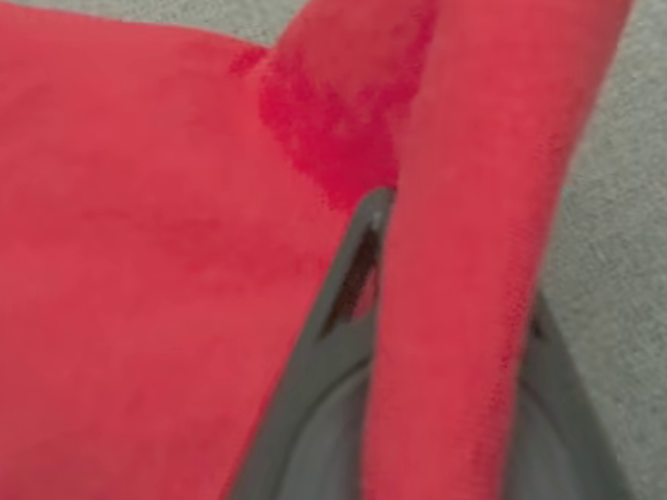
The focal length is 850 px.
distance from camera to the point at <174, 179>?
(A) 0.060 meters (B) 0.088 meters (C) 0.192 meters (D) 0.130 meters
(D) 0.130 meters
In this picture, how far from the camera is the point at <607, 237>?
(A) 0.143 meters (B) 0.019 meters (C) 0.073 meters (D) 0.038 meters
(A) 0.143 meters
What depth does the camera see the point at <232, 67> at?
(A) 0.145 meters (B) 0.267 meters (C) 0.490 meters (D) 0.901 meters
(A) 0.145 meters
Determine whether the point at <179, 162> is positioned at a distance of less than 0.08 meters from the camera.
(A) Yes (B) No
(B) No
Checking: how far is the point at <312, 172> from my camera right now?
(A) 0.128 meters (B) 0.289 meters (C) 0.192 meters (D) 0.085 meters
(A) 0.128 meters
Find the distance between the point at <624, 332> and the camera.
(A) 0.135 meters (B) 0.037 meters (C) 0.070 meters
(A) 0.135 meters
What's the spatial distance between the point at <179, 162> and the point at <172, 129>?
0.007 meters
